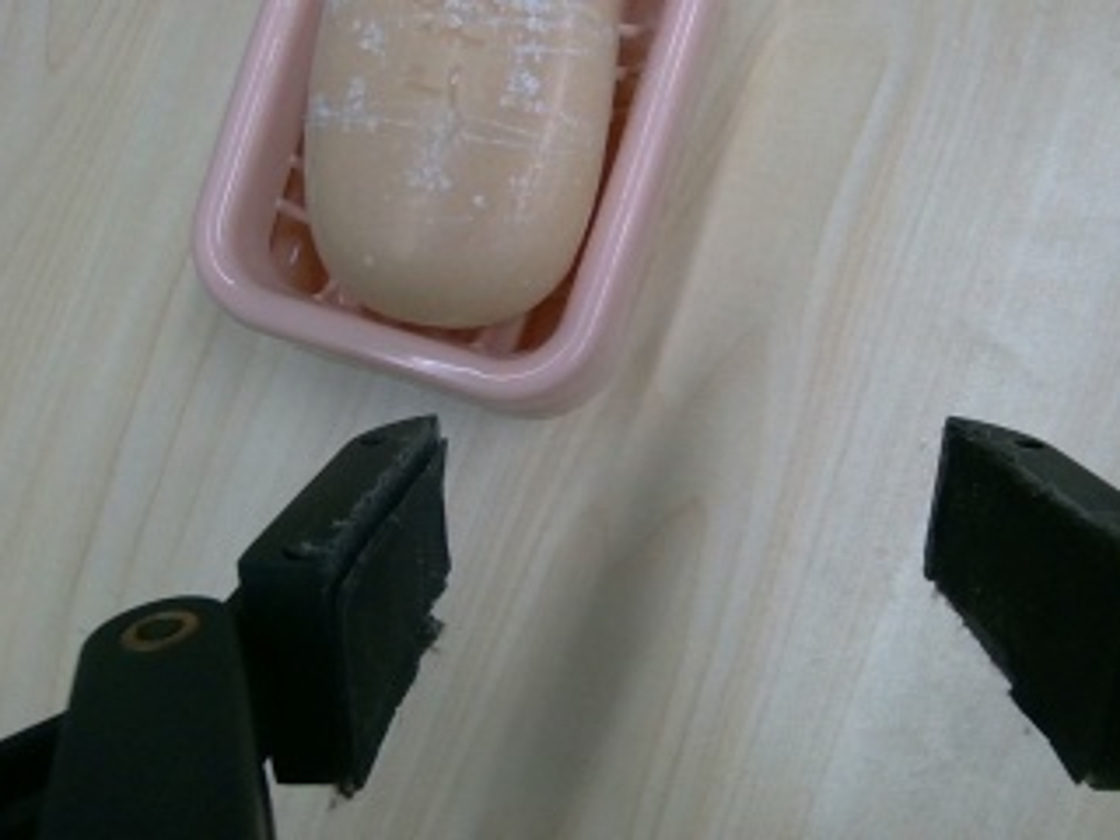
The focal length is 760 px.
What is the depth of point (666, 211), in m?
0.177
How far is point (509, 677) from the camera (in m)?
0.174
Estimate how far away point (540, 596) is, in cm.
17.5
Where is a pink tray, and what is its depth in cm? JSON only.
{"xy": [526, 365], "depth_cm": 14.5}
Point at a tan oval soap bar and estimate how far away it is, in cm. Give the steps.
Pixel: (460, 85)
Edges: (306, 162), (600, 162)
Size in pixels = 600 − 306 = 294 px
Physical size ≈ 5.4 cm
Distance from the camera = focal length × physical size ÷ size in pixels = 760 × 5.4 ÷ 294 = 14.0 cm
